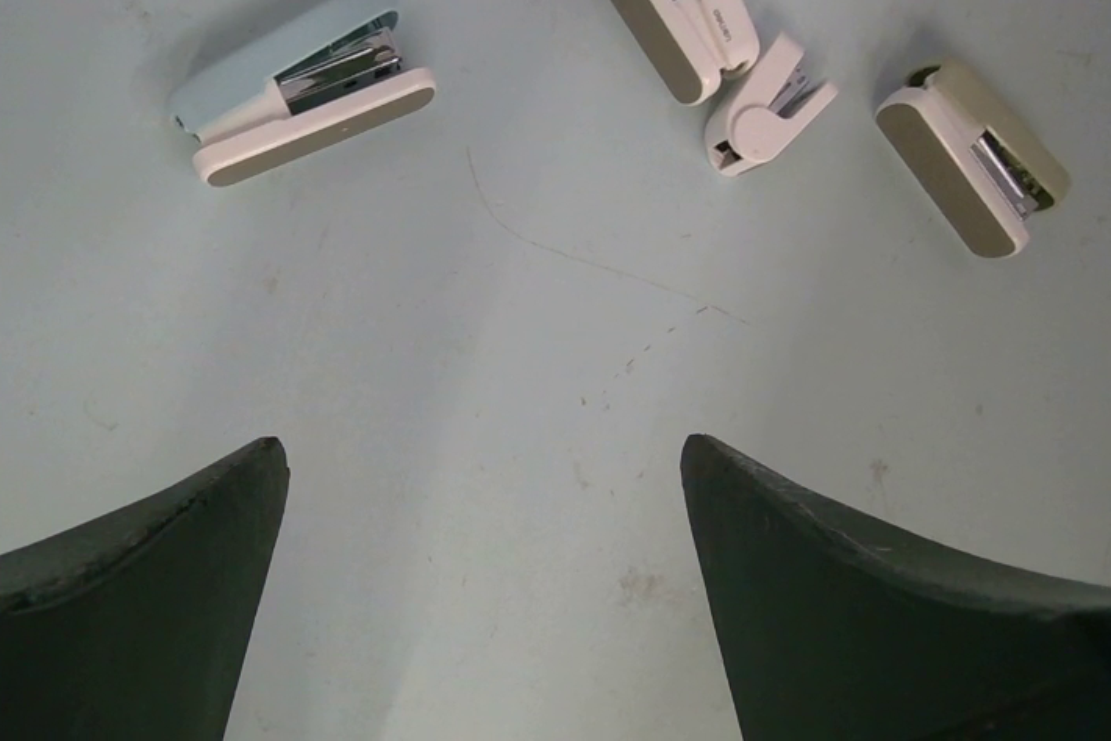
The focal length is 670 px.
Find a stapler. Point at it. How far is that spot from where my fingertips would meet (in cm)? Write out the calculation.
Where the fingertips would meet: at (482, 447), depth ≈ 14.9 cm
Stapler: at (311, 85), depth ≈ 27.2 cm
Forward = object depth − fingertip depth = 27.2 − 14.9 = 12.3 cm
Right of the fingertips ≈ -7.2 cm
Down from the fingertips ≈ -13.2 cm
Straight-line distance = √(forward² + right² + down²) = √(12.3² + (-7.2)² + (-13.2)²) = 19.4 cm
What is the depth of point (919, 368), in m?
0.36
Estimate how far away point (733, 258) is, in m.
0.34
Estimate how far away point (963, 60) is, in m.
0.36
